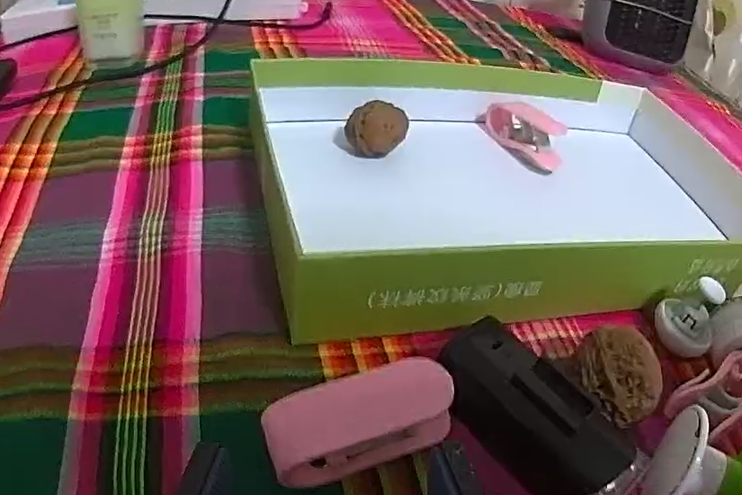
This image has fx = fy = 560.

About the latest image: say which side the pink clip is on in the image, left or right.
right
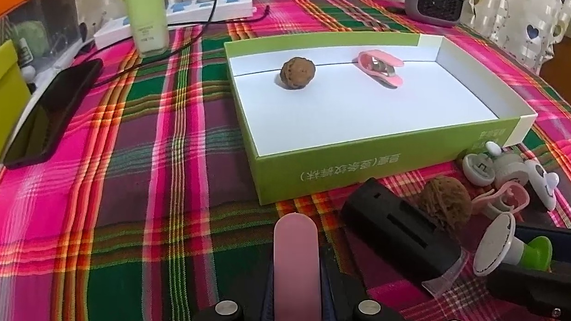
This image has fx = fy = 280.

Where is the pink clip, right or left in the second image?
right
